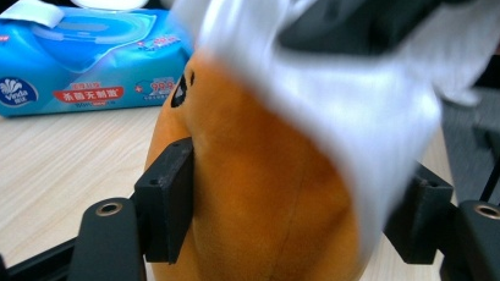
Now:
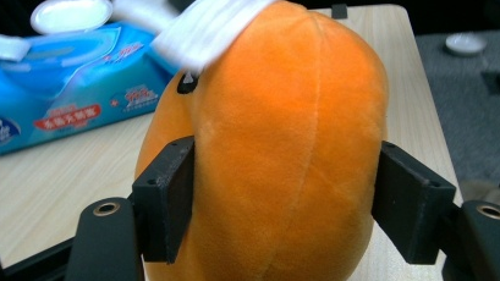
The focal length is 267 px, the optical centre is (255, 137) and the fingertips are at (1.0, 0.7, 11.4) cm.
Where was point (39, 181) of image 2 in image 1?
[48, 152]
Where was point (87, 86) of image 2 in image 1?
[116, 67]
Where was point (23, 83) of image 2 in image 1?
[52, 51]
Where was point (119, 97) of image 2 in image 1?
[144, 84]
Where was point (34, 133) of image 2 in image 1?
[51, 103]
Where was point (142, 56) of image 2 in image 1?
[177, 50]
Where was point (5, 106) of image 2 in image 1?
[29, 70]
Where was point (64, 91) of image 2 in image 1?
[93, 67]
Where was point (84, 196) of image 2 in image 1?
[94, 176]
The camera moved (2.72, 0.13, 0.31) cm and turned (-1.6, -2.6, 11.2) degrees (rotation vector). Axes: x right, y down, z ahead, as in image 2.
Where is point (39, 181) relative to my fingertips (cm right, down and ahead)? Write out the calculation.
In image 1: (48, 152)
Lens distortion: small
With the camera's turn undone = (48, 152) rotated by (1.6, 2.6, -11.2) degrees = (73, 182)
Parallax in x = 73 − 39 = 34 px
Pixels from centre = 73 − 255 = -182 px
Depth = (focal length × move right − pixels from centre × move ahead) / parallax = (267 × 2.72 − (-182) × 0.31) / 34 = (726.24 − (-56.42)) / 34 = 782.66 / 34 = 23.0 cm
Right of the camera ≈ -18.9 cm
Down from the camera ≈ 3.9 cm
From the fingertips = (right, down, depth) − fingertips = (-18.9, 3.9, 23.0) − (1.0, 0.7, 11.4) = (-19.9, 3.2, 11.6) cm
Between the fingers? no
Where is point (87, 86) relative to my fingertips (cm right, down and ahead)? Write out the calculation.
In image 1: (116, 67)
Lens distortion: small
With the camera's turn undone = (116, 67) rotated by (1.6, 2.6, -11.2) degrees = (119, 88)
Parallax in x = 119 − 87 = 32 px
Pixels from centre = 119 − 255 = -136 px
Depth = (focal length × move right − pixels from centre × move ahead) / parallax = (267 × 2.72 − (-136) × 0.31) / 32 = (726.24 − (-42.16)) / 32 = 768.4 / 32 = 24.0 cm
Right of the camera ≈ -15.3 cm
Down from the camera ≈ -4.6 cm
From the fingertips = (right, down, depth) − fingertips = (-15.3, -4.6, 24.0) − (1.0, 0.7, 11.4) = (-16.3, -5.3, 12.6) cm
Between the fingers? no
